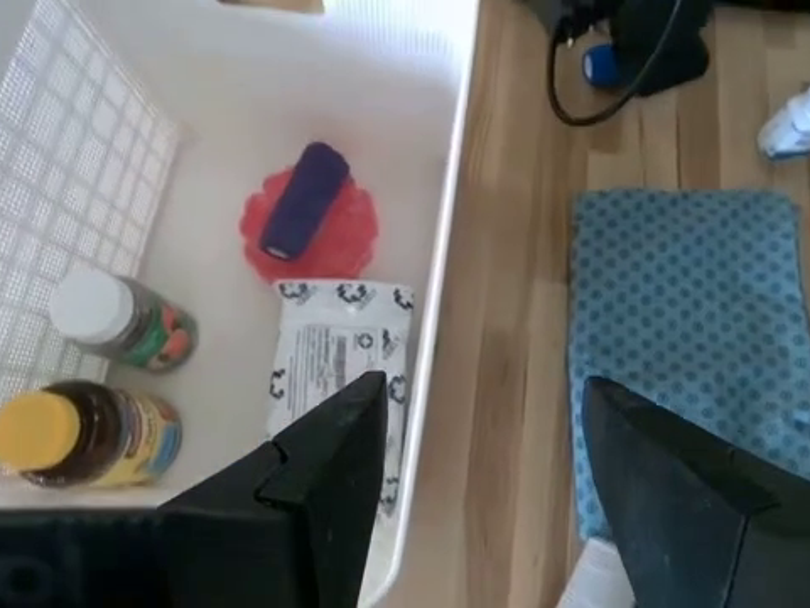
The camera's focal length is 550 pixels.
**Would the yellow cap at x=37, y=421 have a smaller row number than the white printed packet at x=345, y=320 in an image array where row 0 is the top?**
No.

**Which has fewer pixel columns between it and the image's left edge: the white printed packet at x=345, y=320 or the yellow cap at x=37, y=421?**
The yellow cap.

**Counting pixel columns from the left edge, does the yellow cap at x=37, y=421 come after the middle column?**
No.

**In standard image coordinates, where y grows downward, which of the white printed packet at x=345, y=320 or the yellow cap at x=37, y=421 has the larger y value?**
The yellow cap.

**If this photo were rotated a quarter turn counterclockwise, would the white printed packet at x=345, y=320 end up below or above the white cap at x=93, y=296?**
Above.

